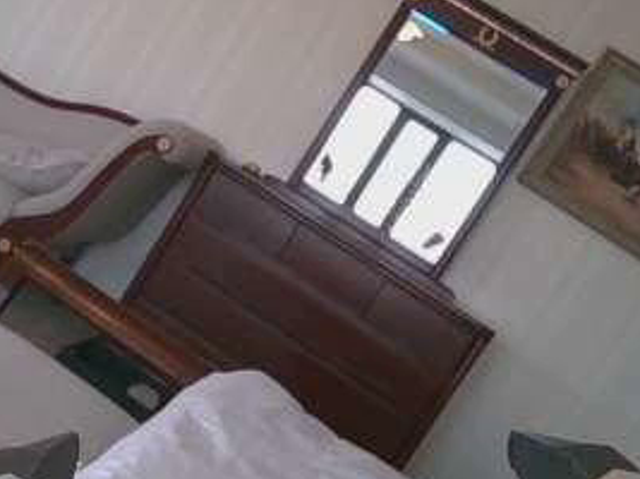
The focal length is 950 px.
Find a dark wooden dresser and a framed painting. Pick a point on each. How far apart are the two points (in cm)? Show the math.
Dark wooden dresser: pixel (255, 281), depth: about 322.6 cm
Framed painting: pixel (638, 161), depth: about 343.2 cm
Offset across the image: about 146.0 cm
Depth offset = 343.2 - 322.6 = 20.6 cm
Distance = sqrt(offset across the image^2 + depth offset^2) = sqrt(146.0^2 + 20.6^2) = 147.4 cm
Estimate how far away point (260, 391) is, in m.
1.696
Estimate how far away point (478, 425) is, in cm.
352.7
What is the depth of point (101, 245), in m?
3.640
